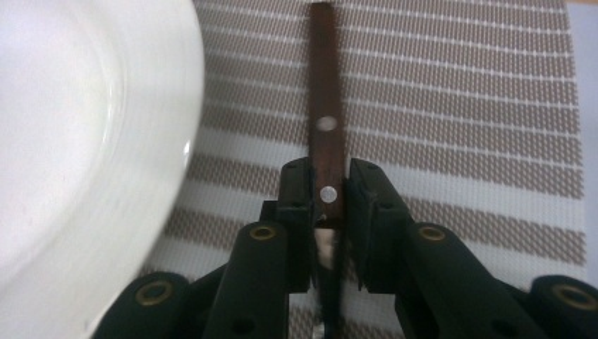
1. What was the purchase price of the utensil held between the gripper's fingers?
The price of the utensil cannot be determined from the photo.
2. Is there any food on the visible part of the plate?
No, there is no food on the visible part of the plate.
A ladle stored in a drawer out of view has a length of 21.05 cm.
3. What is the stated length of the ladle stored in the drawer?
The stated length of the ladle is 21.05 cm.
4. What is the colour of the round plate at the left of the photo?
The plate is white.
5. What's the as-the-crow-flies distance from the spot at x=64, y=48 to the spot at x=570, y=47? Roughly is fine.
Straight line: 21 cm.
